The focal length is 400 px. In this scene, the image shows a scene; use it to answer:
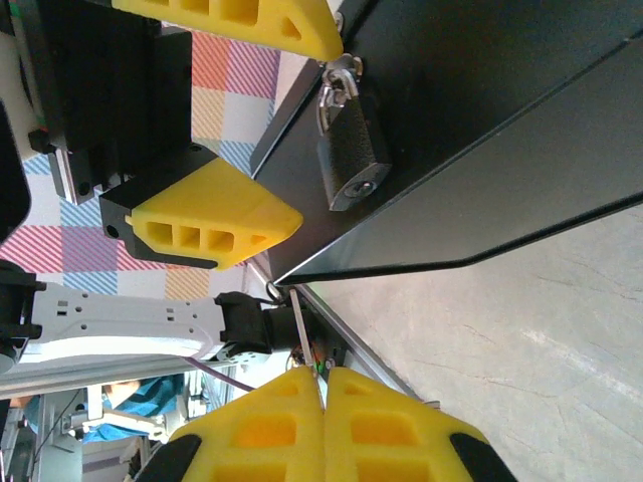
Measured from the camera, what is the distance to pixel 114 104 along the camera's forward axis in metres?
0.147

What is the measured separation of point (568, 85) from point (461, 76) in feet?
0.096

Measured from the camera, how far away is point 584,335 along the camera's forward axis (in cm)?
24.4

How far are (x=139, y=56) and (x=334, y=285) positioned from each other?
15.81 inches

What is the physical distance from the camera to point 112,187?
17.2cm

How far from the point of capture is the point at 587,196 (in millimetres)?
184

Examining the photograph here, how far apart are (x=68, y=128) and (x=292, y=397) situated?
122 mm

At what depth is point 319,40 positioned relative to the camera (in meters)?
0.111

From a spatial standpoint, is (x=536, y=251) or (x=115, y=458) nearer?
(x=536, y=251)

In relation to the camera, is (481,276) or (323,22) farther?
(481,276)

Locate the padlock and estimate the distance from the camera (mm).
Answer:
[353,157], 137 mm

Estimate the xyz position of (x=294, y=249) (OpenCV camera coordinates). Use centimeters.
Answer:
(-1.1, 0.4, 19.8)

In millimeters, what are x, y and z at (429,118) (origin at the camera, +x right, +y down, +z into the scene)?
(34, -38, 120)

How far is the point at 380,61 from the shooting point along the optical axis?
0.139 metres

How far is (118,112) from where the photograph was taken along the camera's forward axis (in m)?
0.151

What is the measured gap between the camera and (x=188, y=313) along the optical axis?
455 mm

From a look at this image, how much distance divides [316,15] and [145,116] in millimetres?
93

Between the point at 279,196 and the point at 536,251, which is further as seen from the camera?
the point at 536,251
